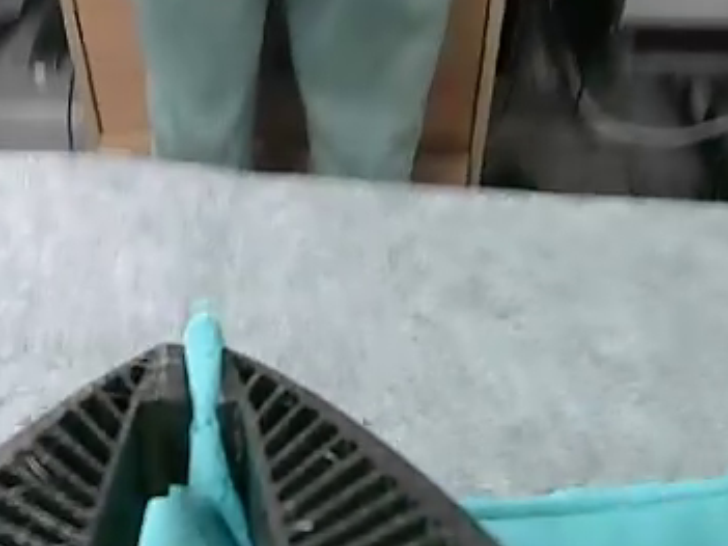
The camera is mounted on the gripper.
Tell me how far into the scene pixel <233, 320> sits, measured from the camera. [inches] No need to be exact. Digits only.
14
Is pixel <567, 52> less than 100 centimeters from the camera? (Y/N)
N
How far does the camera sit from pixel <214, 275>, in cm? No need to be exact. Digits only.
38
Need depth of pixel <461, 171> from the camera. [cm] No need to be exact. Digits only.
128
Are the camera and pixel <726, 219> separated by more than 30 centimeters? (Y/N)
Y
